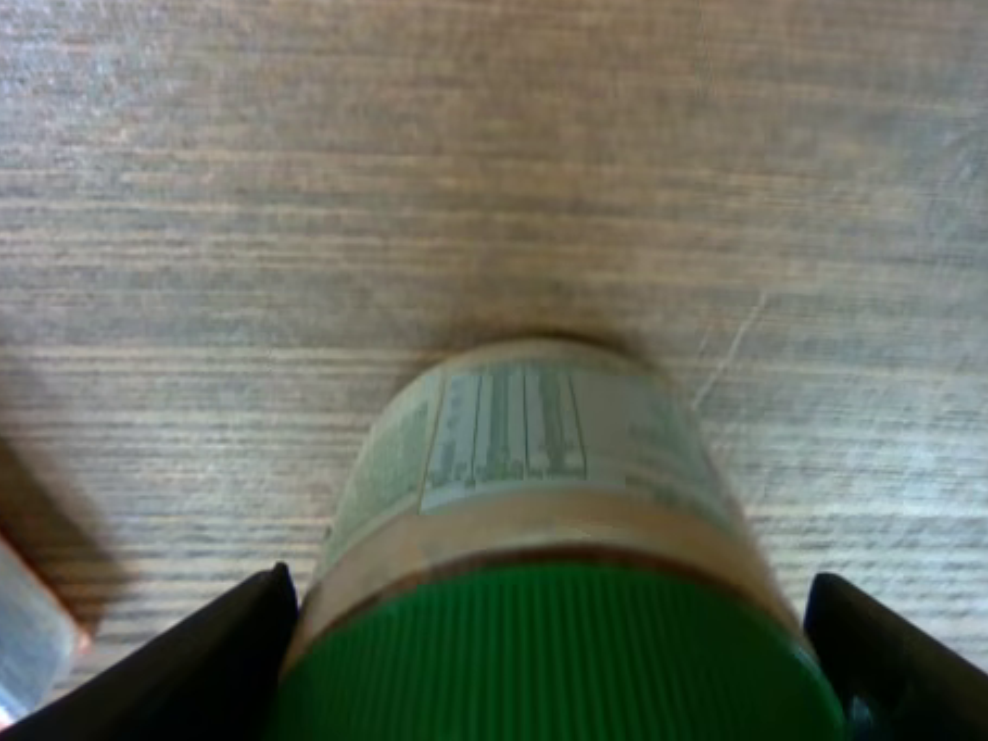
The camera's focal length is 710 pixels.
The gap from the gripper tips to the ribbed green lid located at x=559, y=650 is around 3.4cm.
